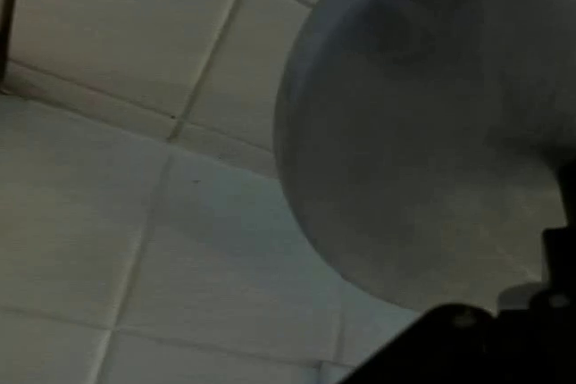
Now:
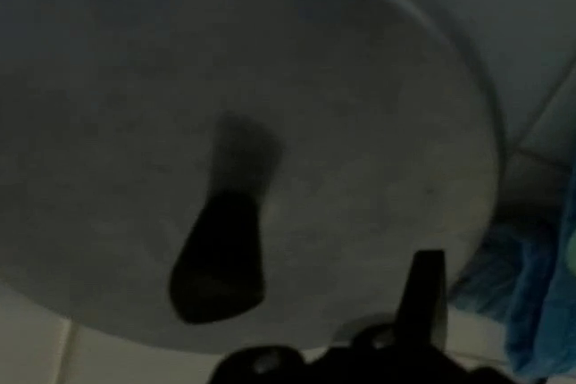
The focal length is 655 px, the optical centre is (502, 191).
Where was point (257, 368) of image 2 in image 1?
on the gripper
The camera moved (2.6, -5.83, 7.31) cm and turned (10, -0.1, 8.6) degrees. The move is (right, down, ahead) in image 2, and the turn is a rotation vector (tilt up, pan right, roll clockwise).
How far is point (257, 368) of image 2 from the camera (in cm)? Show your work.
In image 1: it moves with the camera, so can't triangulate
Estimated depth: about 10.4 cm
